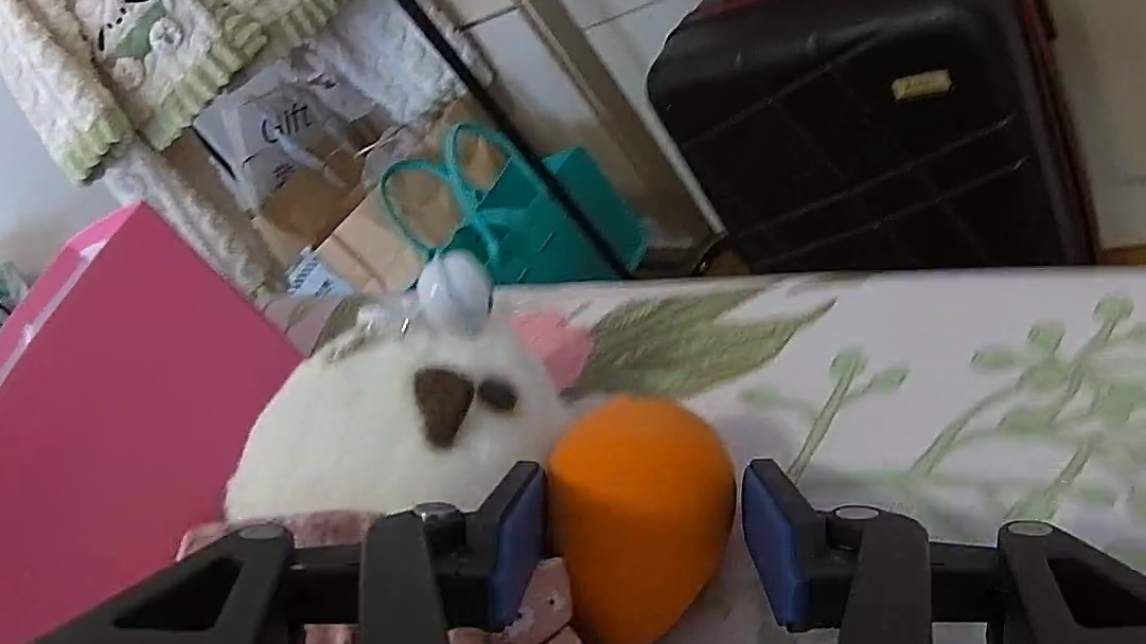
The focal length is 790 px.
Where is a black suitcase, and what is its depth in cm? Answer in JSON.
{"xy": [867, 109], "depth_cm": 62.4}
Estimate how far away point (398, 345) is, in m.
0.172
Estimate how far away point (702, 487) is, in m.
0.128
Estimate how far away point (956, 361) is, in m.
0.166
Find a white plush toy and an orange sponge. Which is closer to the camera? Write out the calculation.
White plush toy: at (419, 406), depth ≈ 16.2 cm
Orange sponge: at (637, 478), depth ≈ 12.5 cm
Depths: 12.5 < 16.2
Answer: orange sponge
